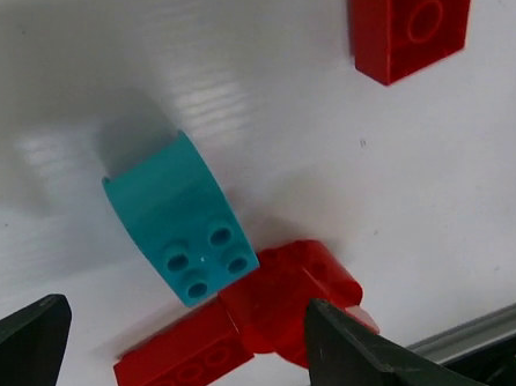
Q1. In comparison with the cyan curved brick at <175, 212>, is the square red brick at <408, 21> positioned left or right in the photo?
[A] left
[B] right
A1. [B] right

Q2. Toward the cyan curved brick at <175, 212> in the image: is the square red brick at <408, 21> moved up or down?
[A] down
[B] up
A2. [A] down

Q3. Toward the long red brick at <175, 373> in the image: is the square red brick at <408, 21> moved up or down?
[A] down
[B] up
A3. [A] down

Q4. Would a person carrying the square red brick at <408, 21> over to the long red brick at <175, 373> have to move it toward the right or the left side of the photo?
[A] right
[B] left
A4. [B] left

